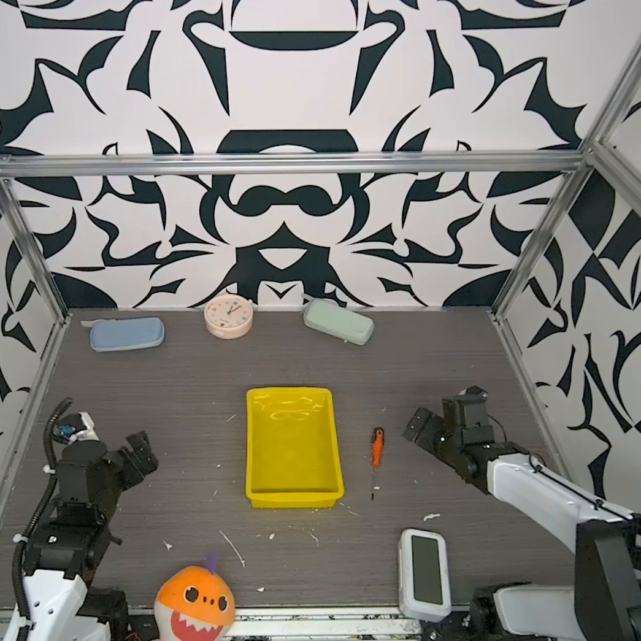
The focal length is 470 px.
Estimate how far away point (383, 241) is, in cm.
113.4
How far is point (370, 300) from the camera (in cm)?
127.0
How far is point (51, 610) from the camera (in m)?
0.50
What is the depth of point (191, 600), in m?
0.71
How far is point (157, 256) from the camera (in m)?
1.16
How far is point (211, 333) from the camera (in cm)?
118.0
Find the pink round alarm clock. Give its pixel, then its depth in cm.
(227, 316), 118.9 cm
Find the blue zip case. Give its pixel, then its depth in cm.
(126, 332), 115.1 cm
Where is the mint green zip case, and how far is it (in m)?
(345, 323), 1.183 m
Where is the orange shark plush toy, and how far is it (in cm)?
(193, 606), 70.6 cm
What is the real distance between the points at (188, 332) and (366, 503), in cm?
59.5
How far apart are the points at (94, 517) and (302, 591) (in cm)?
40.4
